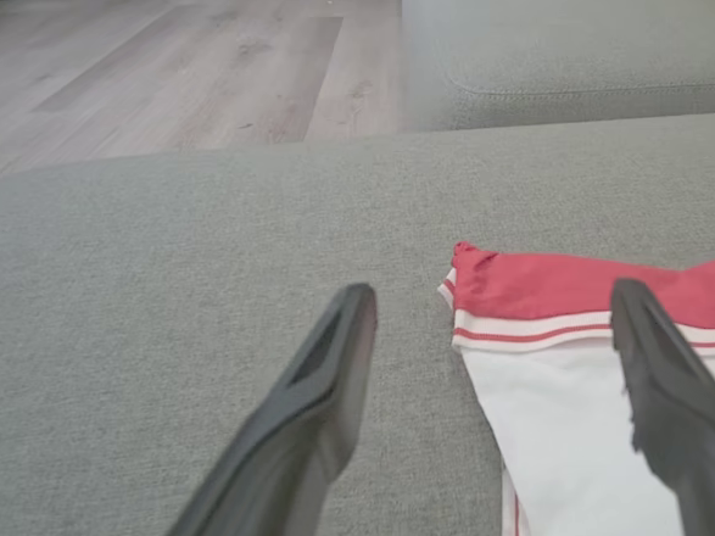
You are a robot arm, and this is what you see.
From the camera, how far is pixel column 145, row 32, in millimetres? 2312 mm
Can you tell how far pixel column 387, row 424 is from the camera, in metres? 0.229 m
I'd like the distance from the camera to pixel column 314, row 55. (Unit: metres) 1.939 m
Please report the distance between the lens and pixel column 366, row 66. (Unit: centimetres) 180.9 cm
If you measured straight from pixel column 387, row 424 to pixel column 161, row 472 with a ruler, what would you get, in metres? 0.081 m
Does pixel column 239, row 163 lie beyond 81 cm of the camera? No
